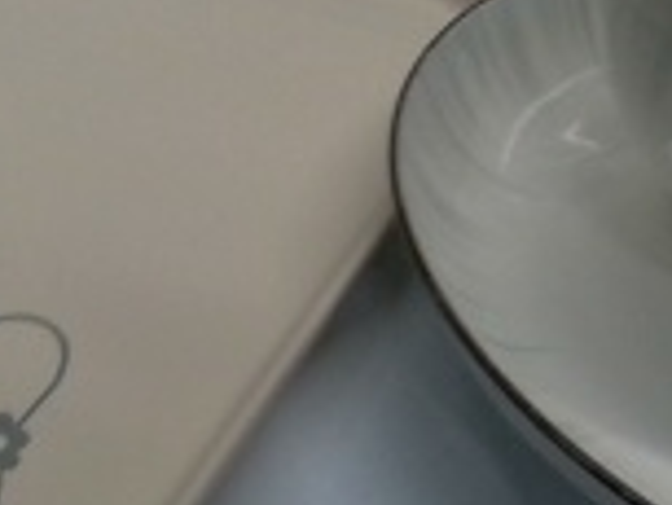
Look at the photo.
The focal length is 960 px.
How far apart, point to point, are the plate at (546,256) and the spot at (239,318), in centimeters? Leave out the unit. 6.3
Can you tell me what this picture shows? A blurry close-up shows part of a pale, shiny dish with a dark rim beside a flat beige item with a grey curly design, both on a blue-grey surface.
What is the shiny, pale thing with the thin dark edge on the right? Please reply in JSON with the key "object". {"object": "a plate or shallow dish"}
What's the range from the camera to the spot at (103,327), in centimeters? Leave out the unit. 18.8
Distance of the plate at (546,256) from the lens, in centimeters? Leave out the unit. 20.2
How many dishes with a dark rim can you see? There is one dish with a dark rim.
